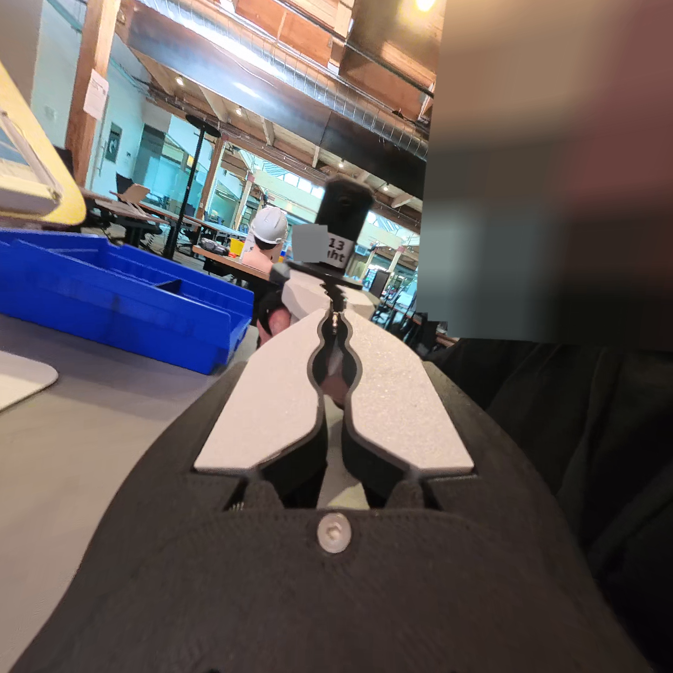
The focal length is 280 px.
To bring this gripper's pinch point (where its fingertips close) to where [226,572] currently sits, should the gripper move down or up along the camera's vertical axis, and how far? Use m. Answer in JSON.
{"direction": "down", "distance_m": 0.048}

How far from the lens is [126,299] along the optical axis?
14.08 inches

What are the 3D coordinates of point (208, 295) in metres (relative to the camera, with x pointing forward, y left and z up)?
(0.559, 0.254, 0.082)

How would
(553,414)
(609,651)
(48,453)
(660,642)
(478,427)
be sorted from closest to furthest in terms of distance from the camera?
(609,651) < (478,427) < (660,642) < (48,453) < (553,414)

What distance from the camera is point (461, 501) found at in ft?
0.188

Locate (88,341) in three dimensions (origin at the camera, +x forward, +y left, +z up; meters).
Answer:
(0.372, 0.328, -0.007)

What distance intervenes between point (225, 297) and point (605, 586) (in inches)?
23.45

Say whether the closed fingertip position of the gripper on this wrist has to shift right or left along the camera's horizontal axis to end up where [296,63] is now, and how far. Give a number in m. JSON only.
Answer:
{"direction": "left", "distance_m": 0.438}

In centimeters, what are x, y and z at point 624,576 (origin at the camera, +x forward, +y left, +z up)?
(16.9, -17.2, -14.4)

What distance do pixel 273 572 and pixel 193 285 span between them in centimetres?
58.9

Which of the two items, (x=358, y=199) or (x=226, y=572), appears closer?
(x=226, y=572)

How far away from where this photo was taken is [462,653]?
3.7 cm

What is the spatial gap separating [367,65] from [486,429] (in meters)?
4.450

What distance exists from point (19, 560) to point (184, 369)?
0.261 metres

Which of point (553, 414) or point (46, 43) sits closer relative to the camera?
point (553, 414)

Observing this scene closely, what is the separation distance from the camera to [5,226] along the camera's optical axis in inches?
73.13

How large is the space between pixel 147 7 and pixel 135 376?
528.6cm

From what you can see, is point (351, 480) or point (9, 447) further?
point (351, 480)

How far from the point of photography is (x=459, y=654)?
0.037 meters

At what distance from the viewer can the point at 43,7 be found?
3.959 m

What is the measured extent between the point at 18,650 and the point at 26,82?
7244mm

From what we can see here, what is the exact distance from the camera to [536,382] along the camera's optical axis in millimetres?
294

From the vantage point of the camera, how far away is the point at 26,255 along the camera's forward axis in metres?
0.329

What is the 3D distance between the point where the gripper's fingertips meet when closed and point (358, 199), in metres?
0.149

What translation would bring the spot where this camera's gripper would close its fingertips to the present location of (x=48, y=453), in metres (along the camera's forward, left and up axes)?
(0.075, 0.222, -0.101)

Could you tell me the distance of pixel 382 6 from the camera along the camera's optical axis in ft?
8.612

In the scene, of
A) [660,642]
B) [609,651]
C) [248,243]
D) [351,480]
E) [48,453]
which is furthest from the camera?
[248,243]
